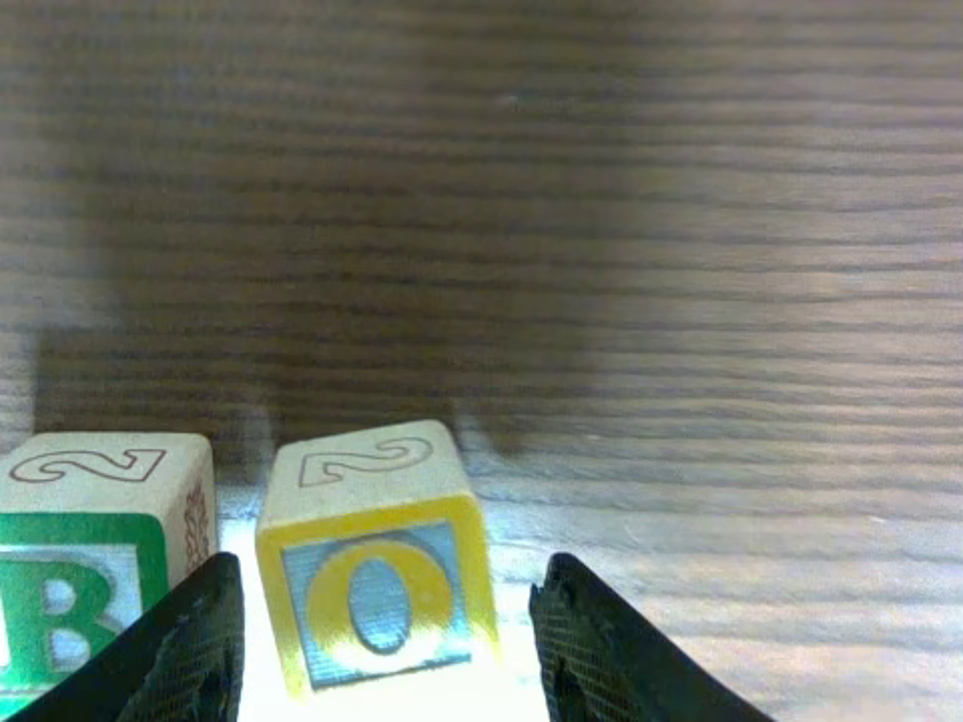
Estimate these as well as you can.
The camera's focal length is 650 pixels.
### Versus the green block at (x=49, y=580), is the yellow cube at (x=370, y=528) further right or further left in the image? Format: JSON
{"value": "right"}

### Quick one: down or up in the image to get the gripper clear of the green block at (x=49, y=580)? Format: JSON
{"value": "down"}

